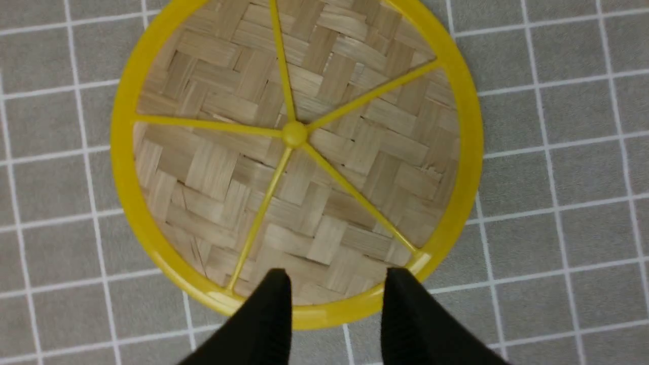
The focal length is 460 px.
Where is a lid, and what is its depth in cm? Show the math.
Location: (355, 152)
Edge pixels: (113, 165), (482, 165)
Apparent span = 482 - 113 = 369 px
Actual span ≈ 21.0 cm
Depth = focal length × actual span / apparent span = 460 × 21.0 / 369 = 26.2 cm
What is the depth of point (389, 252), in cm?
25.3
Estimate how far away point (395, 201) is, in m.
0.25
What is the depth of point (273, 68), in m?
0.25
